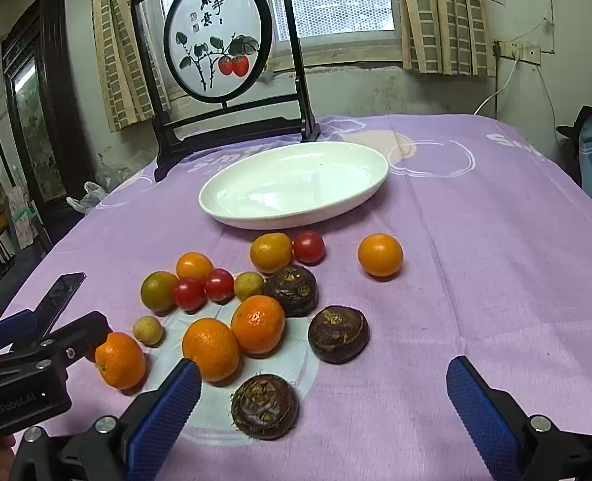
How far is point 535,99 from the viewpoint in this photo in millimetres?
862

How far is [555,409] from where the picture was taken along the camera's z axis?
0.113 m

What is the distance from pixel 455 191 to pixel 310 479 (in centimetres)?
35.0

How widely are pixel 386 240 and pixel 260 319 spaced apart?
0.399 ft

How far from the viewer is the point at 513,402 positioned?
63 millimetres

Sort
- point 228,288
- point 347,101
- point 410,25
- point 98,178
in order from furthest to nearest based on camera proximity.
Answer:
point 98,178 → point 347,101 → point 410,25 → point 228,288

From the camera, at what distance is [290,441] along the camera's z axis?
0.152m

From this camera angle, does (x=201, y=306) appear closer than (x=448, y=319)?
No

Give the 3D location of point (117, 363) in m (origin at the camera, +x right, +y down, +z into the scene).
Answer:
(-0.136, 0.086, 0.185)

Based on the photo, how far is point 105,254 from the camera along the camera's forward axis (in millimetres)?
396

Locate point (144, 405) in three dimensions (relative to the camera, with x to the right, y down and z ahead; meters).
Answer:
(-0.048, 0.048, 0.074)

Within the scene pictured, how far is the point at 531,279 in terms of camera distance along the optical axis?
20.5 centimetres

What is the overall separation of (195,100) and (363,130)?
96.0 centimetres

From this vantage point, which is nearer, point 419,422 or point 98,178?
point 419,422

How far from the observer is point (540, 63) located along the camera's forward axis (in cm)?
77.3

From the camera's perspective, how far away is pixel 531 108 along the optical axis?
2.913 feet

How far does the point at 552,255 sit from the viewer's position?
0.720ft

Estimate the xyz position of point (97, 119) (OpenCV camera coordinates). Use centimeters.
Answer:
(-111.0, -69.7, 132.7)

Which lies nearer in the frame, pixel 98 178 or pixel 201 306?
pixel 201 306

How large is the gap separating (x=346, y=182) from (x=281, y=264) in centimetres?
18.6

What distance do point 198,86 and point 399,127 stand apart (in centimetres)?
44.3

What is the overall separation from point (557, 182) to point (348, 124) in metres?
0.448

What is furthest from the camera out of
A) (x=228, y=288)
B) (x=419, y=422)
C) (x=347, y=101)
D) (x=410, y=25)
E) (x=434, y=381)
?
(x=347, y=101)
